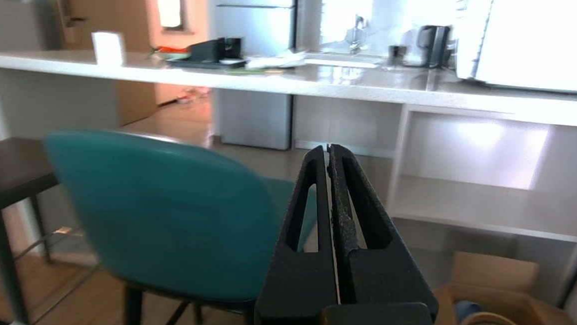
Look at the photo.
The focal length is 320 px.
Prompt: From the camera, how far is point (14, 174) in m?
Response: roughly 0.90 m

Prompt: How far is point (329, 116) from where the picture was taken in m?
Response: roughly 2.76 m

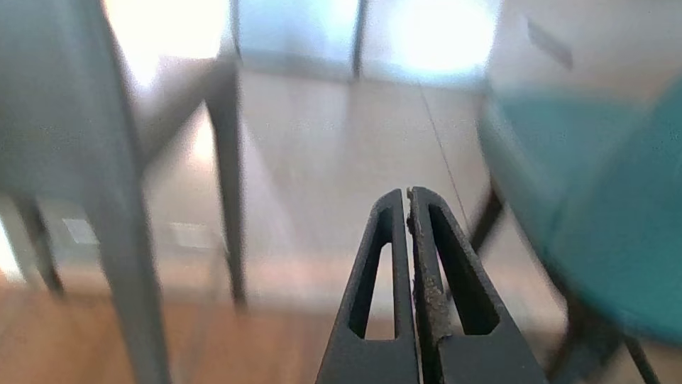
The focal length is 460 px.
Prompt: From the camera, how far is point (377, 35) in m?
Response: roughly 2.51 m

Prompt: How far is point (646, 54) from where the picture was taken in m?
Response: roughly 1.18 m

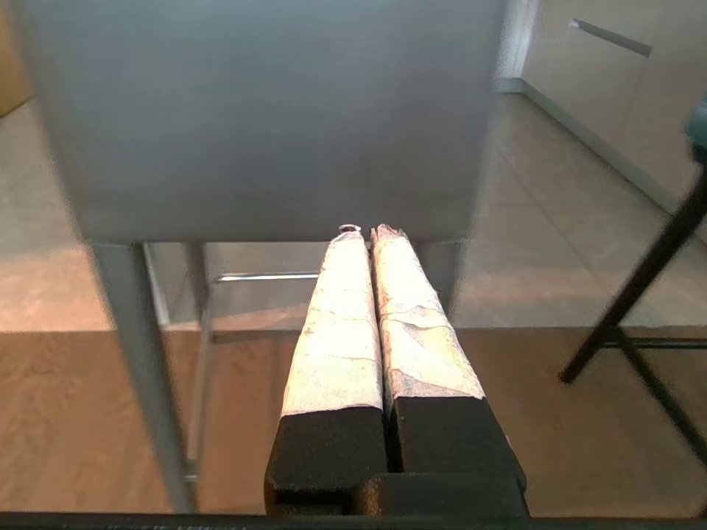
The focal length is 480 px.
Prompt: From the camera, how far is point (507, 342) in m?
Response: roughly 1.15 m

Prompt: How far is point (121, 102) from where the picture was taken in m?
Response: roughly 0.37 m

